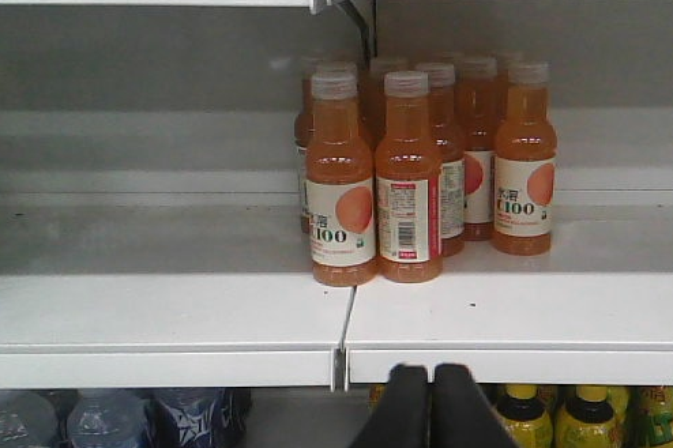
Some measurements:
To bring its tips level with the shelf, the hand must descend 22.4 cm.
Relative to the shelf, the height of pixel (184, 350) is 0.0 cm.
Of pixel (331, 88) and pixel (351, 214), pixel (331, 88) is higher.
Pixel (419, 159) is 12.2 cm above the shelf.
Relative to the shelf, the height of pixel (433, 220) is 6.1 cm.
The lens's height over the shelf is 30.1 cm.
